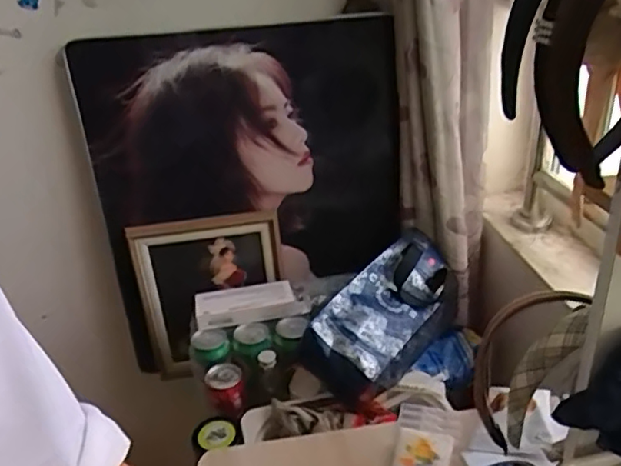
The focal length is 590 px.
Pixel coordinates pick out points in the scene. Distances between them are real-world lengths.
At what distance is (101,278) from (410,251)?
0.536 meters

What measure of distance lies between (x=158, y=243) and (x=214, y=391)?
0.287 m

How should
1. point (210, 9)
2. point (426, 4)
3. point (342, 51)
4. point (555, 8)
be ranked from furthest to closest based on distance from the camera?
point (342, 51), point (210, 9), point (426, 4), point (555, 8)

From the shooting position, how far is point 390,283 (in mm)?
951

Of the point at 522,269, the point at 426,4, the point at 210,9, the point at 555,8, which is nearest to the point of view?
the point at 555,8

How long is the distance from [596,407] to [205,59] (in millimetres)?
751

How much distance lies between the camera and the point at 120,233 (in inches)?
40.15

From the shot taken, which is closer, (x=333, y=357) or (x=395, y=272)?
(x=333, y=357)

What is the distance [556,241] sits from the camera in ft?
3.351

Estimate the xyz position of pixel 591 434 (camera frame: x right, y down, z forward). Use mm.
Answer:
(214, 153, 449)

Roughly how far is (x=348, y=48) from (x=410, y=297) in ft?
1.828

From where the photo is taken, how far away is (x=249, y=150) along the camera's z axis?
3.266ft

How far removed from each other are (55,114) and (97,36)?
145 millimetres

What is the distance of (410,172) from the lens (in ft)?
3.217

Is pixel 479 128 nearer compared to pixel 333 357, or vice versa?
pixel 333 357

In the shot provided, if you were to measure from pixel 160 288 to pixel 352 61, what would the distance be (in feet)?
1.950

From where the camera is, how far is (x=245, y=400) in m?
0.896

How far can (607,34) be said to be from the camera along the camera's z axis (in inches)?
15.28

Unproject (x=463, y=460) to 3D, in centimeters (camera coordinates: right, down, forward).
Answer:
(15.1, 22.3, 57.9)

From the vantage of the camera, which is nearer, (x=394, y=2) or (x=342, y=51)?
(x=394, y=2)

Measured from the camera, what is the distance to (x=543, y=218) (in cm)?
107.7

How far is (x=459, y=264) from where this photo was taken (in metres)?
1.022

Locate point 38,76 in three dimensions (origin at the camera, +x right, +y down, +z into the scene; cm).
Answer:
(-43.5, -25.0, 94.2)
